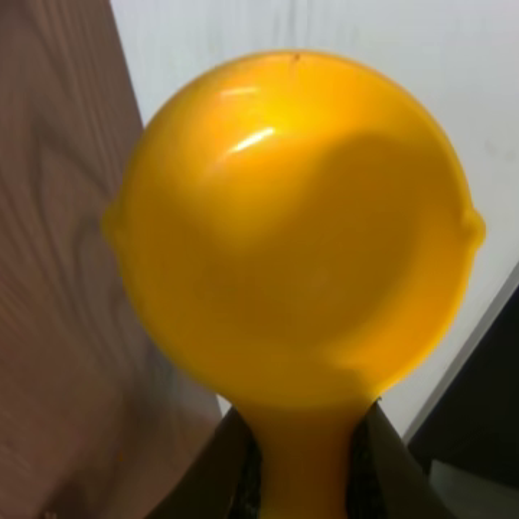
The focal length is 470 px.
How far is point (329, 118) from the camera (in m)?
0.093
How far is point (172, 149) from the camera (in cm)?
8.9
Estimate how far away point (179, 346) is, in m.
0.087
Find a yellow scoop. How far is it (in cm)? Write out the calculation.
Location: (296, 224)
Edges: (122, 187), (427, 354)
Apparent span = √((427 − 122)² + (354 − 187)²) = 348 px
True span ≈ 6.6 cm
Depth = focal length × true span ÷ apparent span = 470 × 6.6 ÷ 348 = 8.9 cm
